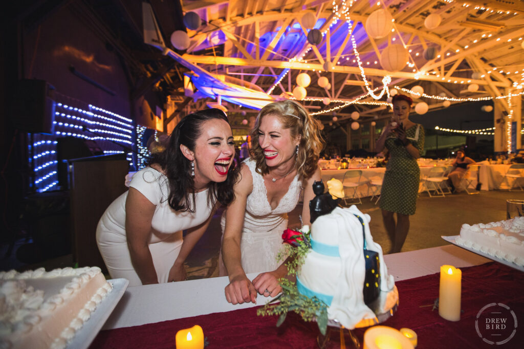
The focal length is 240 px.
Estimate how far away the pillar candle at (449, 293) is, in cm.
88.0
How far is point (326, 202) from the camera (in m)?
0.727
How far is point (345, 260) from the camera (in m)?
0.682
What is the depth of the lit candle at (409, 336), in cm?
69.4
